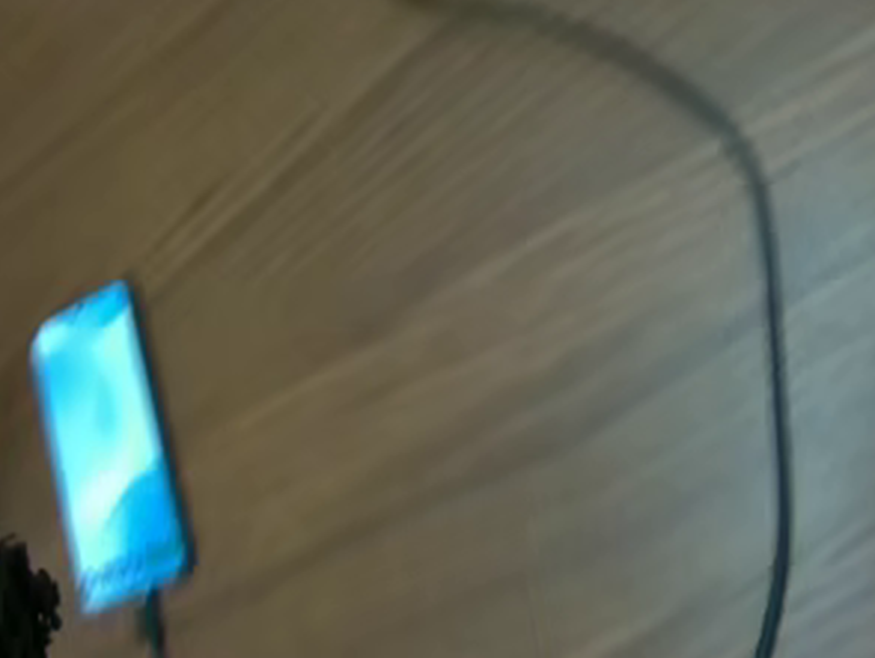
Prompt: How far into the scene is the phone at pixel (126, 528), counting from the camera? Report lengths in inches. Number only.
Response: 19.4

Prompt: Please tell me how long the phone at pixel (126, 528) is. Report lengths in inches. Number only.
Response: 6.3

